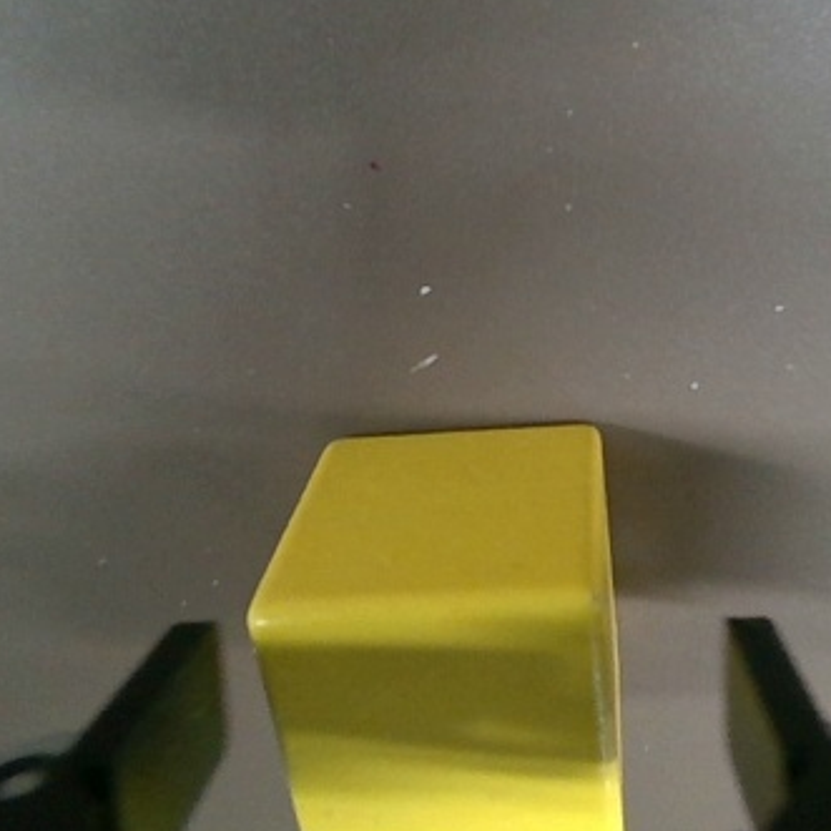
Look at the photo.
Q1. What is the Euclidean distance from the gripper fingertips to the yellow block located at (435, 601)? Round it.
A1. About 3 cm

